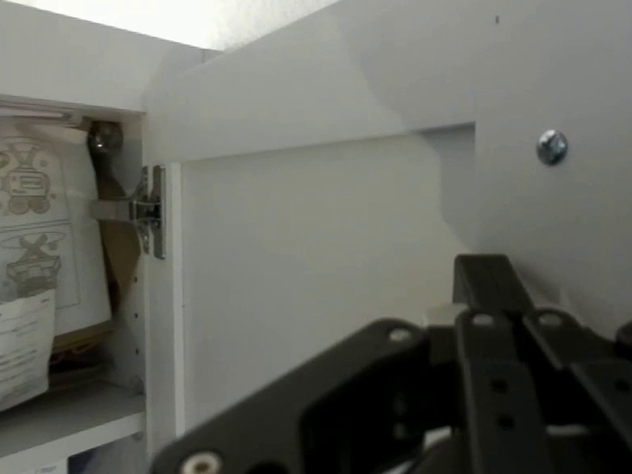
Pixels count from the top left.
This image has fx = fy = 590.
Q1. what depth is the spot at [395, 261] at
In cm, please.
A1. 23.6

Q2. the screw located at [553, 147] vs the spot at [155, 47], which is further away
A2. spot at [155, 47]

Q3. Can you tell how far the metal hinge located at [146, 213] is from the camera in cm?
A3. 43.2

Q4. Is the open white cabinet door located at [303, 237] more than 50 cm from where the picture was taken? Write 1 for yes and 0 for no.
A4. 0

